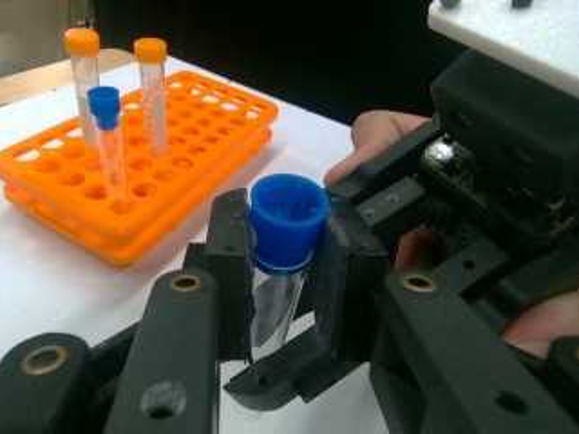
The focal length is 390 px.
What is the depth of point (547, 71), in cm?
8.5
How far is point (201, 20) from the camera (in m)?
1.238
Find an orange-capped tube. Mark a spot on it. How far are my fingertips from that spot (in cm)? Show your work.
Where the fingertips would meet: at (271, 224), depth ~ 11.2 cm
Orange-capped tube: at (151, 49), depth ~ 25.2 cm
Ahead = object depth - fingertip depth = 25.2 - 11.2 = 14.0 cm
Right of the fingertips ~ -6.5 cm
Down from the fingertips ~ -11.0 cm
Total distance = sqrt(ahead**2 + right**2 + down**2) = sqrt(14.0**2 + (-6.5)**2 + (-11.0)**2) = 19.0 cm
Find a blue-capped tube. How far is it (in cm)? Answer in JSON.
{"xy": [288, 199], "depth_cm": 10.2}
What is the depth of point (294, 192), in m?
0.101
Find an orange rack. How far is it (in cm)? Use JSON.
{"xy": [46, 167], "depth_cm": 28.0}
